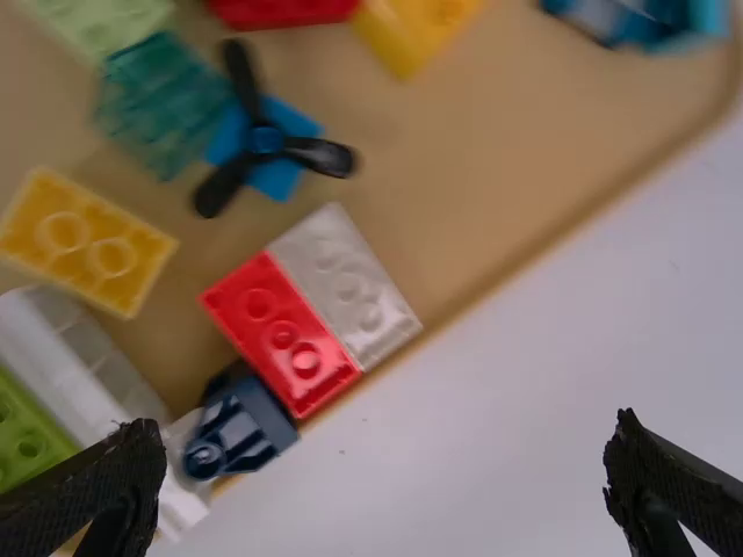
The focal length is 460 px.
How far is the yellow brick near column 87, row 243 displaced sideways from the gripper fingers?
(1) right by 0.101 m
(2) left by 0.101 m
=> (2) left by 0.101 m
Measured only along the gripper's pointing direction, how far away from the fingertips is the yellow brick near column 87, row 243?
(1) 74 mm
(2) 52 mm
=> (1) 74 mm
